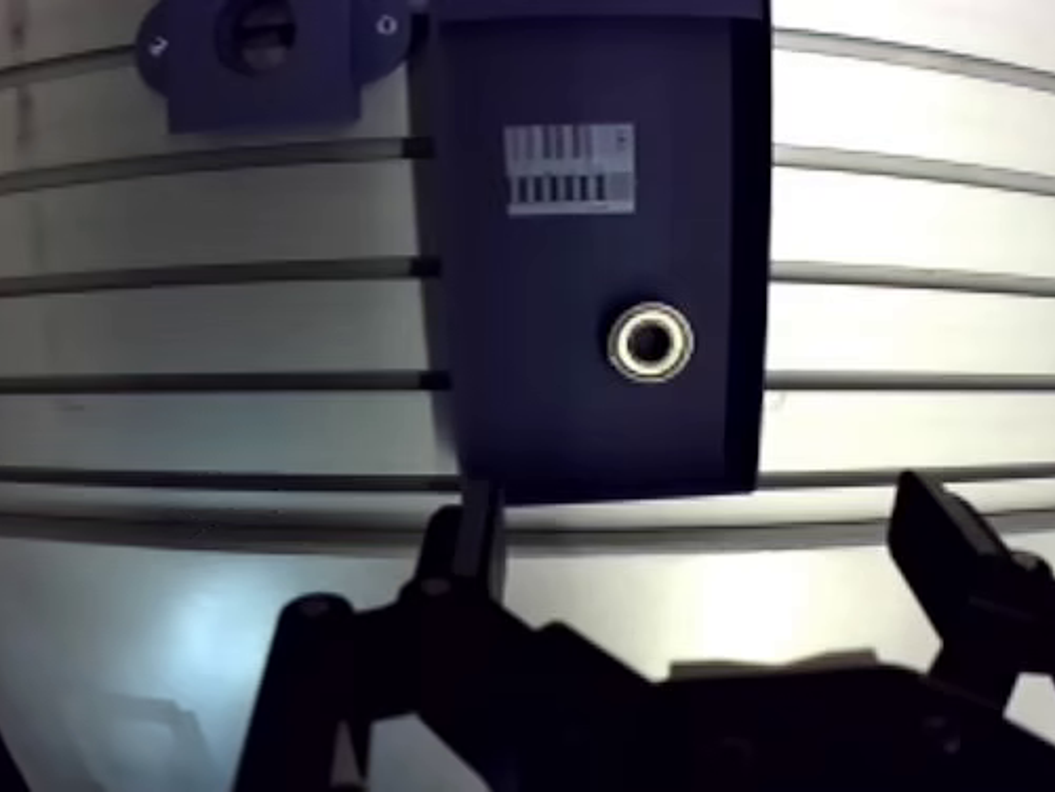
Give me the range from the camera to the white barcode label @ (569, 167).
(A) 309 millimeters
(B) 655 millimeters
(A) 309 millimeters
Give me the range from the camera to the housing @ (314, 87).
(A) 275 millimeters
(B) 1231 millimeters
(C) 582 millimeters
(A) 275 millimeters
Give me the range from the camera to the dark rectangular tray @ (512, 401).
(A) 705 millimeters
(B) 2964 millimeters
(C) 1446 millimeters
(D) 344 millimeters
(D) 344 millimeters
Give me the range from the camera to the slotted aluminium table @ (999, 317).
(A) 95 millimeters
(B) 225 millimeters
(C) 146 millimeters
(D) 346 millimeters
(D) 346 millimeters
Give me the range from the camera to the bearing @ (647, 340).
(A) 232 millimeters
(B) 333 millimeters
(B) 333 millimeters
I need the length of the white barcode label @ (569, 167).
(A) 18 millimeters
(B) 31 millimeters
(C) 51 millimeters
(C) 51 millimeters
